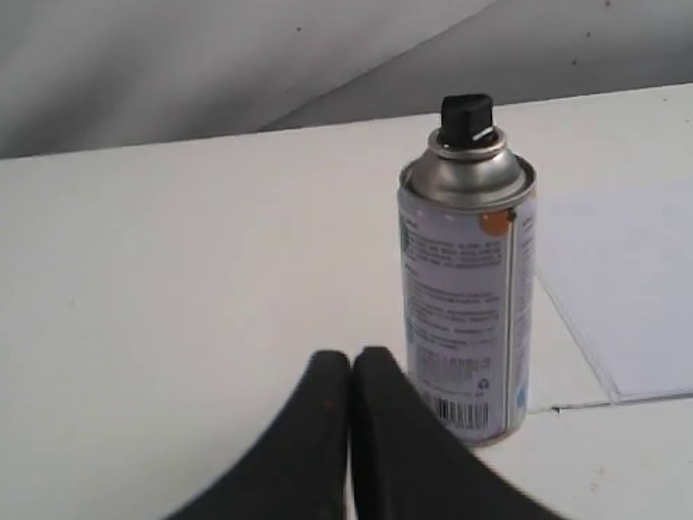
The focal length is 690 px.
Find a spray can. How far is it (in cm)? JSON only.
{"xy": [467, 194], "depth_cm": 27.4}
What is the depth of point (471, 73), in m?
0.76
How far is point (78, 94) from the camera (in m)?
0.74
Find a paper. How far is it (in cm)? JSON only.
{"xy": [671, 278], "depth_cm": 44.2}
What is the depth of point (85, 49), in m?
0.71
